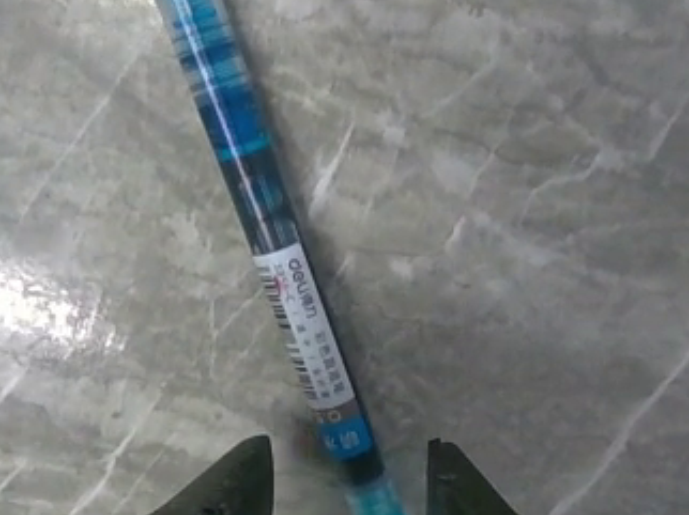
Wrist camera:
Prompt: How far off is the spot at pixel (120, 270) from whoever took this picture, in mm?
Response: 151 mm

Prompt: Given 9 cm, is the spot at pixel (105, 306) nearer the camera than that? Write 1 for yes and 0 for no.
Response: 0

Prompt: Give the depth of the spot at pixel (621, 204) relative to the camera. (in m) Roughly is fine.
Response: 0.15 m

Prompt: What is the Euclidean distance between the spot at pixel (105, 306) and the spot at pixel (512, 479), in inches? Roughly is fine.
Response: 3 in

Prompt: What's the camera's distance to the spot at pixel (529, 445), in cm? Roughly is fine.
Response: 16 cm

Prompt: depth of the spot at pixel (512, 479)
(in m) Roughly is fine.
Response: 0.16 m

